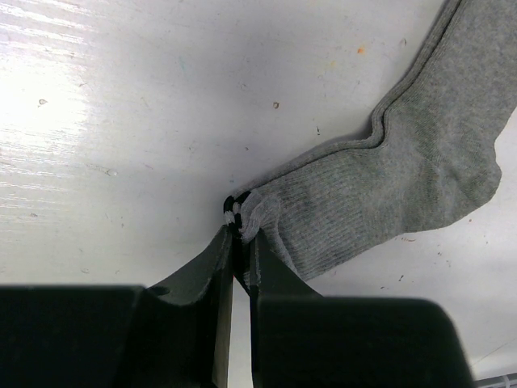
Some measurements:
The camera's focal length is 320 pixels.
The left/right displacement of the light grey sock seen at column 334, row 205 relative to the tool tip is 1.9 in right.
